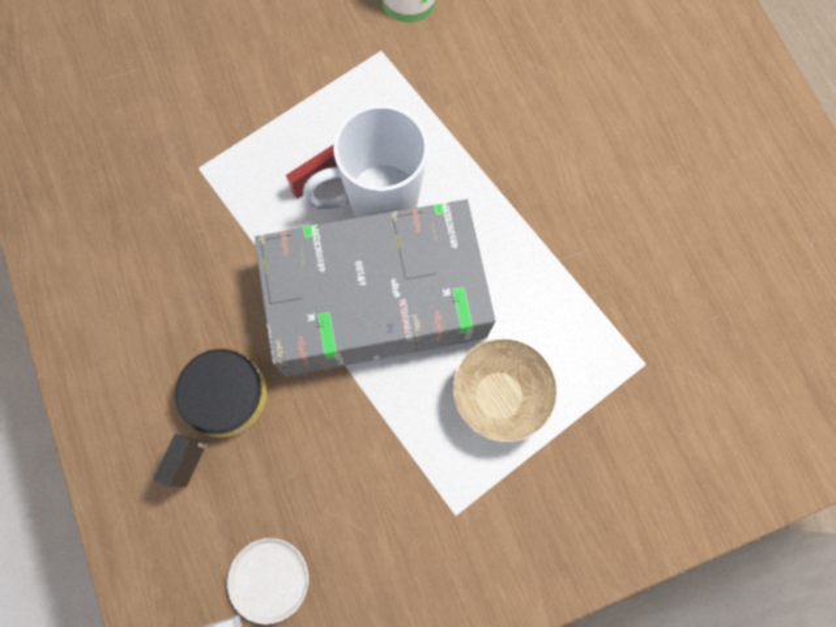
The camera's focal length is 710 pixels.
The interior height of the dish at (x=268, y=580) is 9 mm.
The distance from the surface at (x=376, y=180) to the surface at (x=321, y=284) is 166 mm.
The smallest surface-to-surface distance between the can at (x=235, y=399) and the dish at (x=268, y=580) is 105 mm.
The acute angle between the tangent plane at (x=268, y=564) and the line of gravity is 90 degrees.
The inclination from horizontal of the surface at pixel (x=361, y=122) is 87 degrees.
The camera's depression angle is 75 degrees.
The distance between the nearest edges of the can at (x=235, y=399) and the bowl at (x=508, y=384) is 189 mm.
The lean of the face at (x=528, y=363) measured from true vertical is 29 degrees.
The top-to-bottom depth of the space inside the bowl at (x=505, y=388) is 47 mm.
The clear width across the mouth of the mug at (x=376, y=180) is 83 mm.
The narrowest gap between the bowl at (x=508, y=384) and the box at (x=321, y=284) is 11 mm.
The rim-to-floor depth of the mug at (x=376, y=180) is 111 mm.
